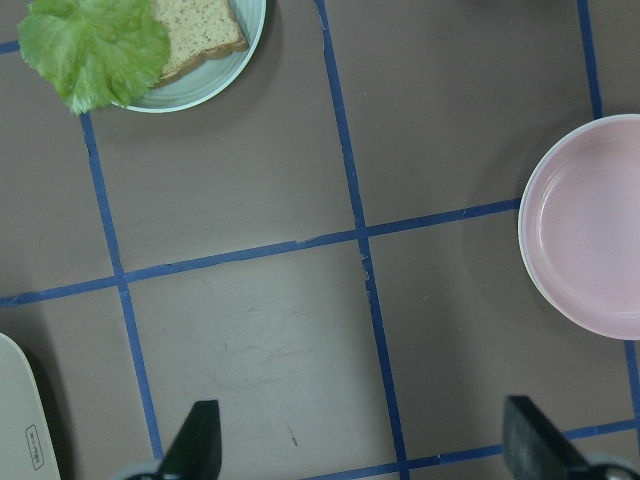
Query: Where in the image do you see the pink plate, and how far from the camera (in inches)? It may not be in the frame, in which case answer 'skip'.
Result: (590,229), 17.4 inches
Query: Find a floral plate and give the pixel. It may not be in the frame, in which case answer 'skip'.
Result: skip
